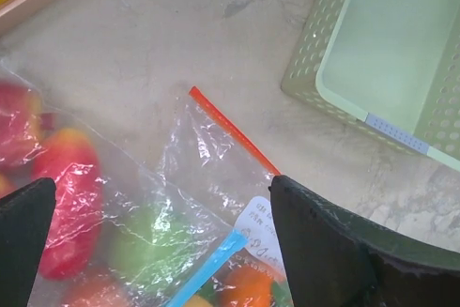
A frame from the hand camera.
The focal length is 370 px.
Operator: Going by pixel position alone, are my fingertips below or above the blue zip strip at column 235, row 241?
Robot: above
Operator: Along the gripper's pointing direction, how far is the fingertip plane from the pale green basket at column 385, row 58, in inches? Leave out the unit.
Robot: 10.8
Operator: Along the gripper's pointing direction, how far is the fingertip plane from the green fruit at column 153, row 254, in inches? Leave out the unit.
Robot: 1.4
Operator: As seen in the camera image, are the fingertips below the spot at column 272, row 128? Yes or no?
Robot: yes
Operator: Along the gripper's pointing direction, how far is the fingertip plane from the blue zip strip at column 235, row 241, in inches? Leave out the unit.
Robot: 1.8
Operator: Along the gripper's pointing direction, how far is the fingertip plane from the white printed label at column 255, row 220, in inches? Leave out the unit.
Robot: 3.5
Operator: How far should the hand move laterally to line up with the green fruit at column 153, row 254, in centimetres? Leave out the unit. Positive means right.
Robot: -1.4
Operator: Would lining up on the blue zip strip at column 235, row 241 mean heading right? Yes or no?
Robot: yes
